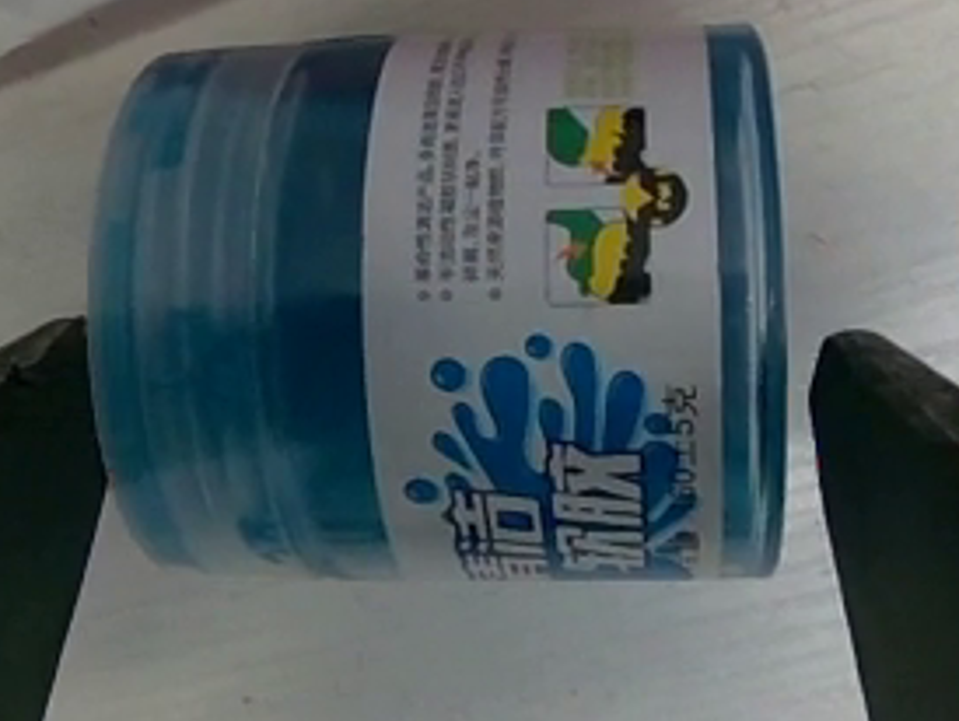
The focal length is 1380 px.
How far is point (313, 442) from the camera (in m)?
0.14
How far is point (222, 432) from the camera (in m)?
0.14
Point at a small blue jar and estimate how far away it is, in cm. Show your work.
Location: (439, 295)
Endpoints: (92, 311), (781, 301)
Size in pixels = √((781 − 92)² + (311 − 301)²) = 689 px
Actual size ≈ 6.9 cm
Depth = focal length × actual size / size in pixels = 1380 × 6.9 / 689 = 13.8 cm
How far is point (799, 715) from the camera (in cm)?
20.3
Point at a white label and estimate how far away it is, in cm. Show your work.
Location: (540, 173)
Endpoints: (542, 33), (542, 575)
Size in pixels = 575 − 33 = 542 px
Actual size ≈ 5.7 cm
Depth = focal length × actual size / size in pixels = 1380 × 5.7 / 542 = 14.5 cm
